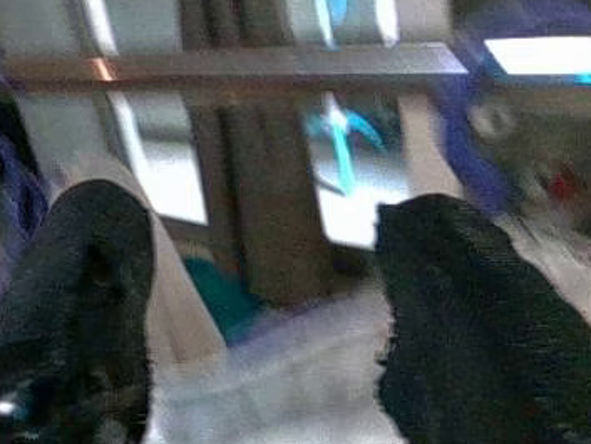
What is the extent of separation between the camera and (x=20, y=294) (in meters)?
0.068

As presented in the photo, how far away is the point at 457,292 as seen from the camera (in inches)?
3.08

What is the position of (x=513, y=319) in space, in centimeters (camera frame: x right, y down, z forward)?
(2.2, 1.0, 7.2)

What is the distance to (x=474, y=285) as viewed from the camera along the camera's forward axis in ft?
0.253

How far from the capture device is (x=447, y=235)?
0.287 ft

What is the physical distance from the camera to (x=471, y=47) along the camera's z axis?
7.97 inches

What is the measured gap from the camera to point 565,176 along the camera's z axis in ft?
2.980

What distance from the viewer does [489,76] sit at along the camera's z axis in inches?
8.06

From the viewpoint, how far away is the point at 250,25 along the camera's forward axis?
1.101 metres

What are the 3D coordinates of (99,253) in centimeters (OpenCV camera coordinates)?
(-2.3, 0.4, 7.8)

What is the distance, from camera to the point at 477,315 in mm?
74
